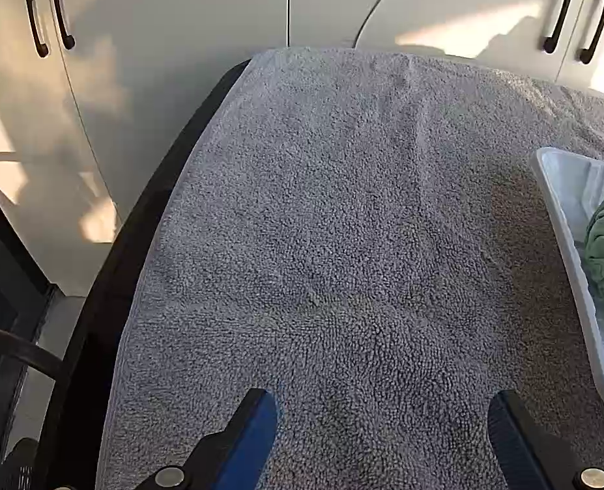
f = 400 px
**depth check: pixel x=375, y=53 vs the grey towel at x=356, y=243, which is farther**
Pixel x=375, y=53

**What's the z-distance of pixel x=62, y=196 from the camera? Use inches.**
Approx. 30.1 in

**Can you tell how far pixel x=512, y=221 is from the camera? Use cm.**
Approx. 22.8 cm

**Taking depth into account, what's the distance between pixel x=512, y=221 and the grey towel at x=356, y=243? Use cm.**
Approx. 10.3 cm

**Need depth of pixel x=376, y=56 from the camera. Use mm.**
Approx. 410 mm

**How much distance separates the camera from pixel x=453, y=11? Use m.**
Approx. 0.428 m

